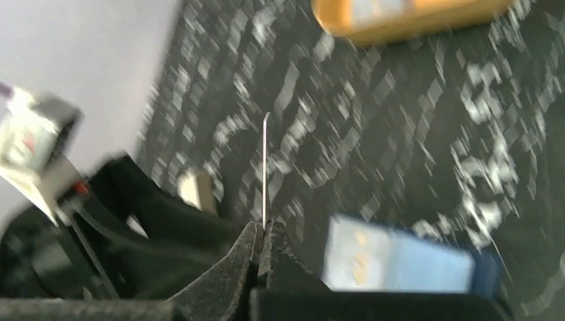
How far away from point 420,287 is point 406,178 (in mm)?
93

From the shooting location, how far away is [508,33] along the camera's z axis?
1.062ft

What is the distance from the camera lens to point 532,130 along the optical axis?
0.299 m

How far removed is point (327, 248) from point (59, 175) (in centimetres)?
24.8

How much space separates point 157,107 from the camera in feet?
2.411

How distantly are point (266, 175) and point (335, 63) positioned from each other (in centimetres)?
14.9

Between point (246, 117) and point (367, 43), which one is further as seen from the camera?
point (246, 117)

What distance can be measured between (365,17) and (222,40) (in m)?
0.279

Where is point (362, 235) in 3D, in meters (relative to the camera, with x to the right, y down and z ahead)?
(0.072, 0.067, 0.374)

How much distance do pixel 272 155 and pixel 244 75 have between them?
130 millimetres

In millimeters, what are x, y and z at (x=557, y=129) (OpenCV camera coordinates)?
(189, -21, 288)

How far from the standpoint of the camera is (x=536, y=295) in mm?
278

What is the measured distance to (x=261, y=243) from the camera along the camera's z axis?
0.115 m

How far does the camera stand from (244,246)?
0.368ft

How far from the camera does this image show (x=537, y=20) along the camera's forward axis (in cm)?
31.0

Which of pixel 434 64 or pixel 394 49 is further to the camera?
pixel 394 49

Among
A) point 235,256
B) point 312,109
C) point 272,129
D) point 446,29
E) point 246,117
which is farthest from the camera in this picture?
point 246,117

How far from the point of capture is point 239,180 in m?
0.536

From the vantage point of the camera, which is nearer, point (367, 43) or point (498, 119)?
point (498, 119)

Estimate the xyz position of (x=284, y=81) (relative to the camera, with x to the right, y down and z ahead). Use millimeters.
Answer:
(3, -92, 502)

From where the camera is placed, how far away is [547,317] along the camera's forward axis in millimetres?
271

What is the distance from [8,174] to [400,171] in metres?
0.296

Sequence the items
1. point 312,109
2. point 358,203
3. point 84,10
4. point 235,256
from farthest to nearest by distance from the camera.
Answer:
point 84,10 → point 312,109 → point 358,203 → point 235,256
